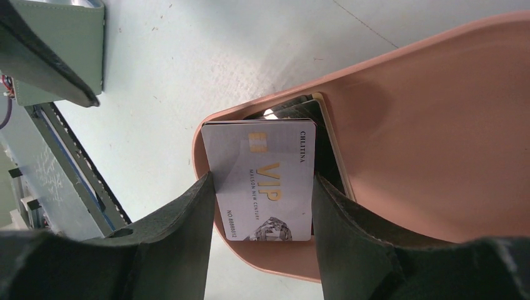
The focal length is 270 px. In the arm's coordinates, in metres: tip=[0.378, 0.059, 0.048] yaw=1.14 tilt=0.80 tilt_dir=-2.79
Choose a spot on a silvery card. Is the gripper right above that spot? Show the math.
Silvery card: at (262, 157)
Where the gripper would land: (264, 180)
Offset right in the image ≈ 0.003 m
Offset up in the image ≈ 0.017 m
Image right, in the arm's axes = (cos(yaw), sin(yaw)) = (cos(1.14), sin(1.14)) = (0.418, 0.909)
Image up, in the arm's axes = (-sin(yaw), cos(yaw)) = (-0.909, 0.418)
Move = offset right × image right + offset up × image up = 0.003 × (0.418, 0.909) + 0.017 × (-0.909, 0.418) = (-0.014, 0.010) m
New position = tip + move = (0.378, 0.059) + (-0.014, 0.010) = (0.364, 0.069) m
Distance to move = √((-0.014)² + 0.010²) = 0.017 m
Lined up (within 0.02 m)? 0.017 < 0.02, so yes
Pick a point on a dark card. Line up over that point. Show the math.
Dark card: at (327, 157)
Where the gripper would land: (264, 180)
Offset right in the image ≈ 0.024 m
Offset up in the image ≈ 0.011 m
Image right, in the arm's axes = (cos(yaw), sin(yaw)) = (cos(1.14), sin(1.14)) = (0.418, 0.909)
Image up, in the arm's axes = (-sin(yaw), cos(yaw)) = (-0.909, 0.418)
Move = offset right × image right + offset up × image up = 0.024 × (0.418, 0.909) + 0.011 × (-0.909, 0.418) = (0.000, 0.026) m
New position = tip + move = (0.378, 0.059) + (0.000, 0.026) = (0.378, 0.085) m
Distance to move = √(0.000² + 0.026²) = 0.026 m
Already lined up (within 0.02 m)? 0.026 ≥ 0.02, so no
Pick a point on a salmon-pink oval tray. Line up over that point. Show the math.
Salmon-pink oval tray: at (437, 125)
Where the gripper would land: (264, 180)
Offset right in the image ≈ 0.074 m
Offset up in the image ≈ 0.037 m
Image right, in the arm's axes = (cos(yaw), sin(yaw)) = (cos(1.14), sin(1.14)) = (0.418, 0.909)
Image up, in the arm's axes = (-sin(yaw), cos(yaw)) = (-0.909, 0.418)
Move = offset right × image right + offset up × image up = 0.074 × (0.418, 0.909) + 0.037 × (-0.909, 0.418) = (-0.003, 0.083) m
New position = tip + move = (0.378, 0.059) + (-0.003, 0.083) = (0.375, 0.142) m
Distance to move = √((-0.003)² + 0.083²) = 0.083 m
Already lined up (within 0.02 m)? 0.083 ≥ 0.02, so no
